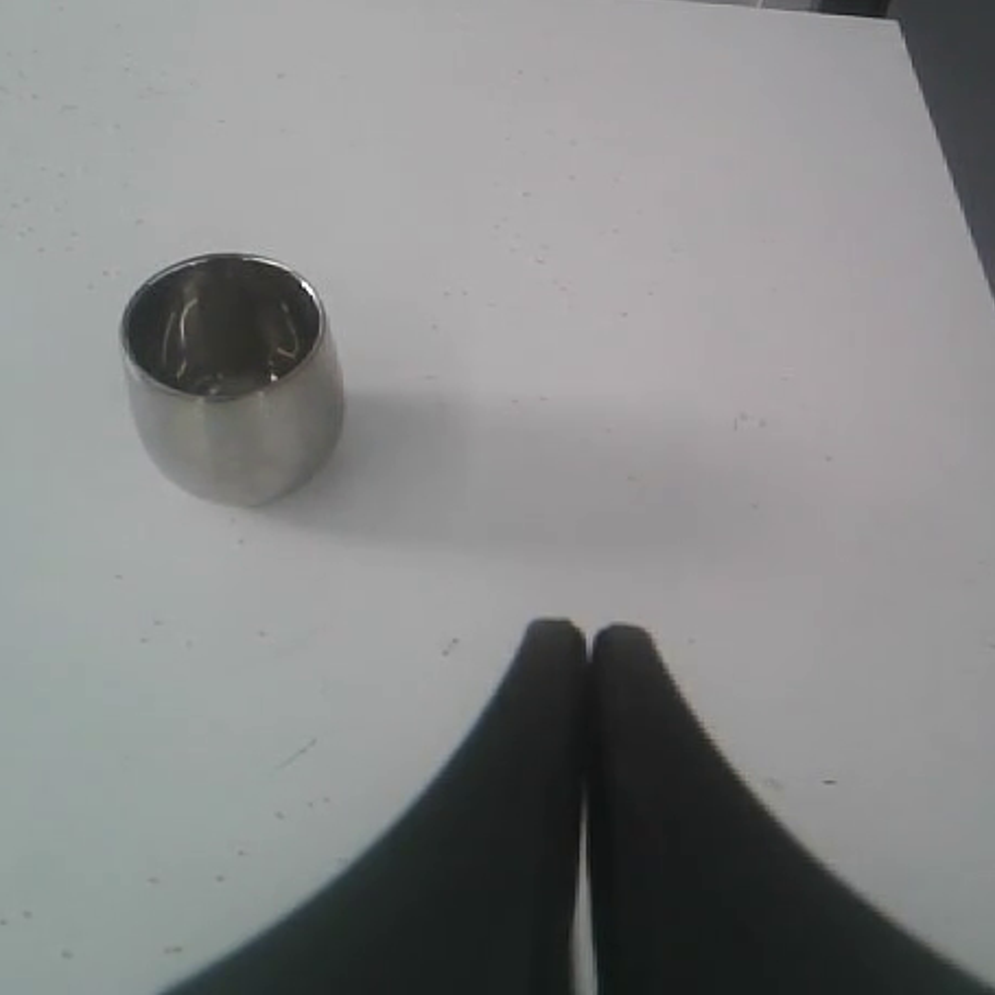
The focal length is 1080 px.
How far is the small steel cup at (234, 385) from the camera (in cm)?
39.1
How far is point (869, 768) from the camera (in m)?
0.383
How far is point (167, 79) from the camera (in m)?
0.563
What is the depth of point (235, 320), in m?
0.407
